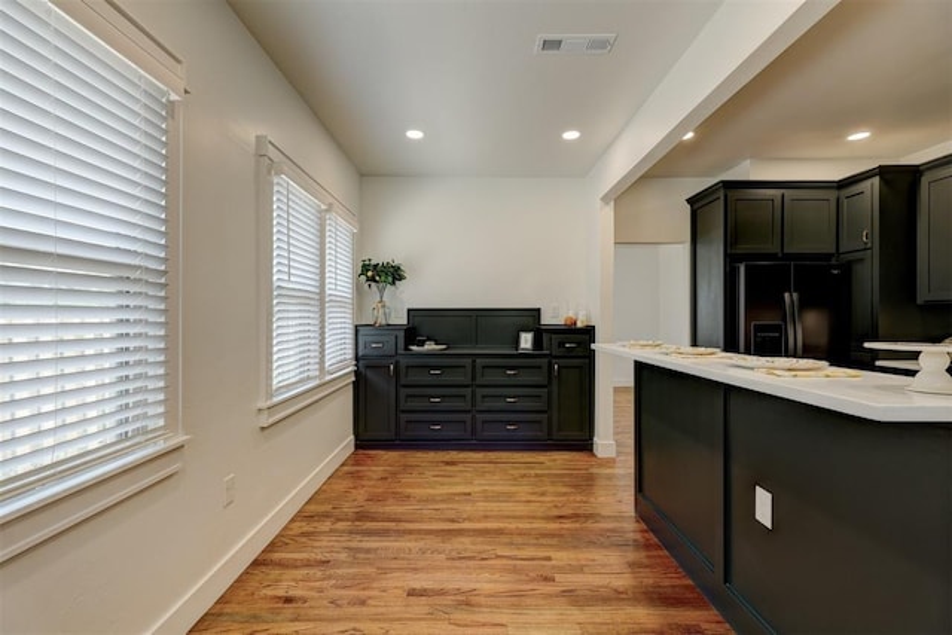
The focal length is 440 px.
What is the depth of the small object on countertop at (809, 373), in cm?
147.1
